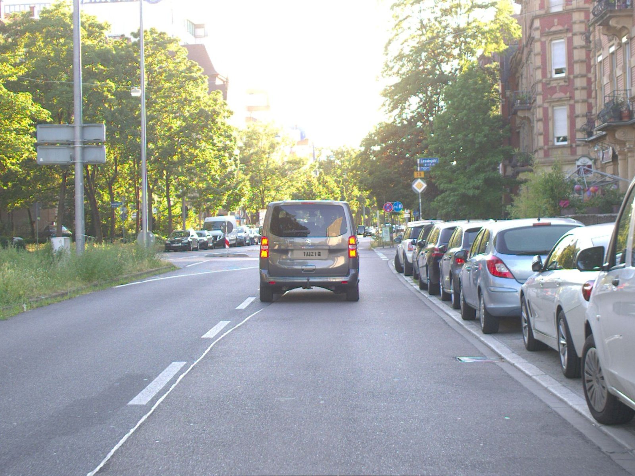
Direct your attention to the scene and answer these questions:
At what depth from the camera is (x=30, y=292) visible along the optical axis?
2321 centimetres

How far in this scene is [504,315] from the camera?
1756cm

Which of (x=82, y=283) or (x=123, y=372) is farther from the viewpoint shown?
(x=82, y=283)

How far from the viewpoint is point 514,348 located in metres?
16.0

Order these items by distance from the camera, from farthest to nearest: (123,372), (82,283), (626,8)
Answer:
(626,8), (82,283), (123,372)

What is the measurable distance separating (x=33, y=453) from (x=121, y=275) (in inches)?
938

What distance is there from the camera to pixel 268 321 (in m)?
20.3

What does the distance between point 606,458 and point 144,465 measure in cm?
294

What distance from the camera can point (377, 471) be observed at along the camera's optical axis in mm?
8224

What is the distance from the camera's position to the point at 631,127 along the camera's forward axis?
150ft

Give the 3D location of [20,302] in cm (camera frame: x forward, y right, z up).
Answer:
(2232, -487, -105)

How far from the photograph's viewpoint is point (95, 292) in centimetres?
2768

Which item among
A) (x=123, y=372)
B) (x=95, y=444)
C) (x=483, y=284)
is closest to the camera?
(x=95, y=444)

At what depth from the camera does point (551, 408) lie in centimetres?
1109

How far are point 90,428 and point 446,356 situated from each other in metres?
6.33

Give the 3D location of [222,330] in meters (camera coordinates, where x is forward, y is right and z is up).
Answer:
(18.42, -1.28, -1.24)

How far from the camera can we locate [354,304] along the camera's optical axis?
2437 cm

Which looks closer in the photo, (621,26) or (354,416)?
(354,416)

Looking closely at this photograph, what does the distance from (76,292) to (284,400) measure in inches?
615

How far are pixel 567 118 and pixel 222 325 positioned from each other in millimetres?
55761

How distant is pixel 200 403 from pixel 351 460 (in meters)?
2.96

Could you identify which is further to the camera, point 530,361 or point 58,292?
point 58,292

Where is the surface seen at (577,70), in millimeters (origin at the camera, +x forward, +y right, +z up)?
(71318, 13649, 8767)
